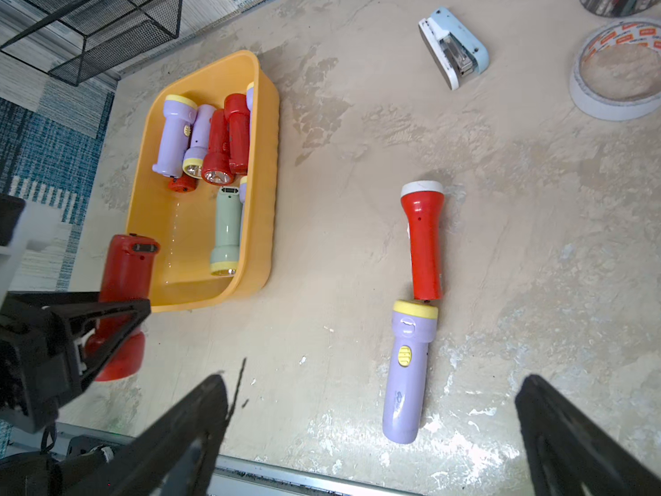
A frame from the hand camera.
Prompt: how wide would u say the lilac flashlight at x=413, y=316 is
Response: 3.6cm

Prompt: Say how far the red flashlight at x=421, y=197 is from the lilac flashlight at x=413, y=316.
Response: 11.3cm

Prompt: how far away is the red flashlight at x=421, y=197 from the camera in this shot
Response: 31.6cm

